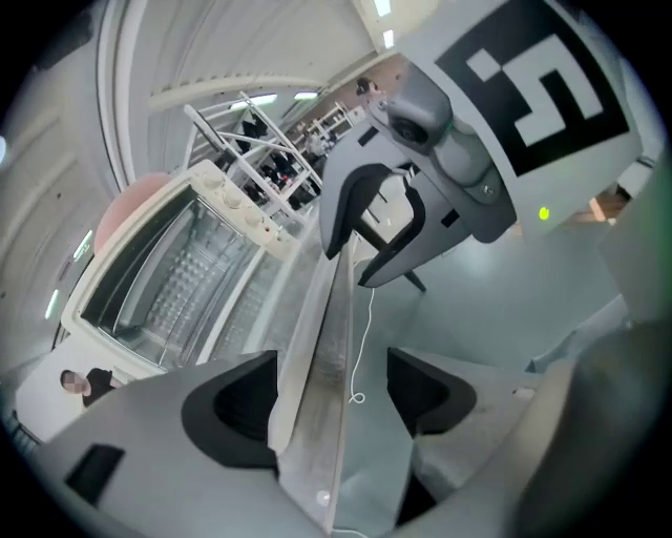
<question>closer one? the spot at (428,291) / the spot at (307,273)
A) the spot at (428,291) B) the spot at (307,273)</question>
<answer>B) the spot at (307,273)</answer>
<question>Depth estimate for the spot at (414,181), please.
A) 9.7cm B) 3.1cm C) 1.8cm D) 5.5cm</question>
<answer>A) 9.7cm</answer>
<question>Is the spot at (347,313) or is the spot at (424,293) the farther one from the camera?
A) the spot at (347,313) B) the spot at (424,293)</question>
<answer>B) the spot at (424,293)</answer>
<question>Is the camera more than 20cm away from the spot at (380,274)?
A) No B) Yes</question>
<answer>A) No</answer>
<question>distance from camera to the spot at (466,163)?
A) 3.3cm B) 6.6cm</question>
<answer>B) 6.6cm</answer>
